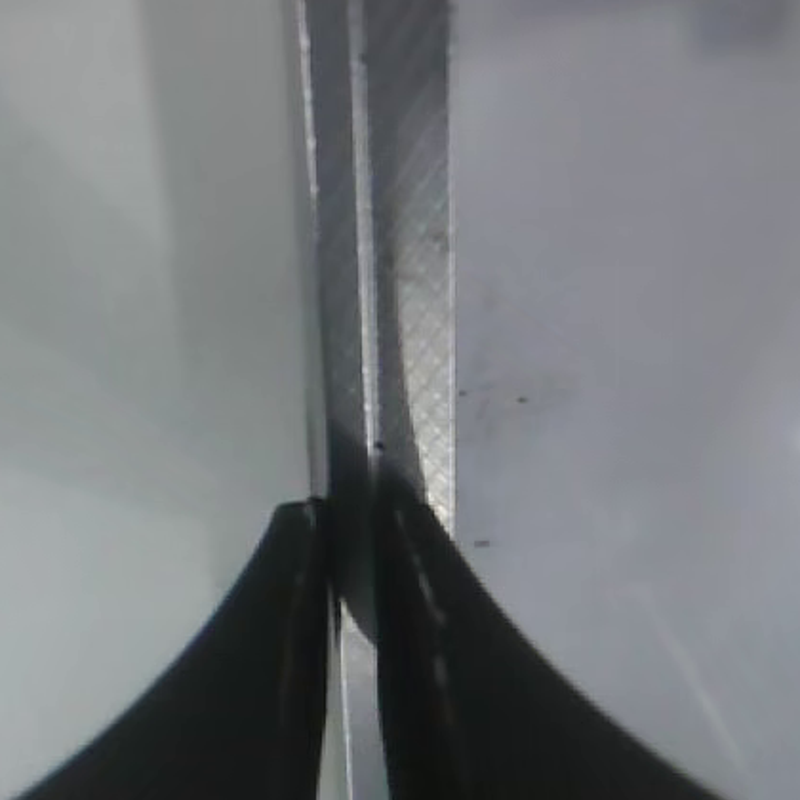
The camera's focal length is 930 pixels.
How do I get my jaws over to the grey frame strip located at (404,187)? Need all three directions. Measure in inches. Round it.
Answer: right by 0, up by 2 and forward by 0
